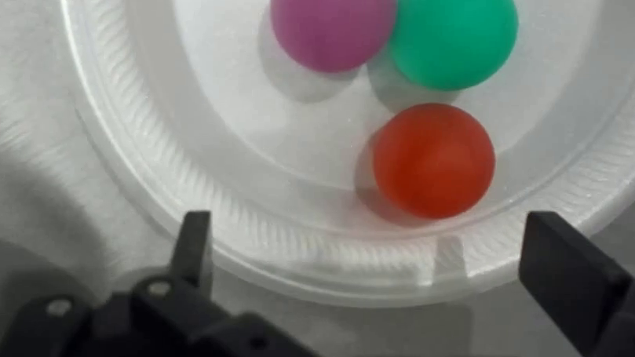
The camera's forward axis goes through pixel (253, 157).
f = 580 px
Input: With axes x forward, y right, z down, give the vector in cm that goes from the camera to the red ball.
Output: (18.4, 5.8, 0.1)
